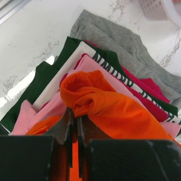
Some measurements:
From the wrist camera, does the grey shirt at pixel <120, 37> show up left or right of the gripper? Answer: right
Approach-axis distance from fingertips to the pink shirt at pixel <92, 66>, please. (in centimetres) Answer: 7.0
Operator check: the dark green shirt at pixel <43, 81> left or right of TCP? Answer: left
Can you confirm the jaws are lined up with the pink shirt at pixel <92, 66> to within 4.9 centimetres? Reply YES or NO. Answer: YES
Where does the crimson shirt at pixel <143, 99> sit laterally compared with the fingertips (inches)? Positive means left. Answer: -4.5
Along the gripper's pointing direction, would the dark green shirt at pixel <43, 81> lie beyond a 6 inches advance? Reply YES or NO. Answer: NO
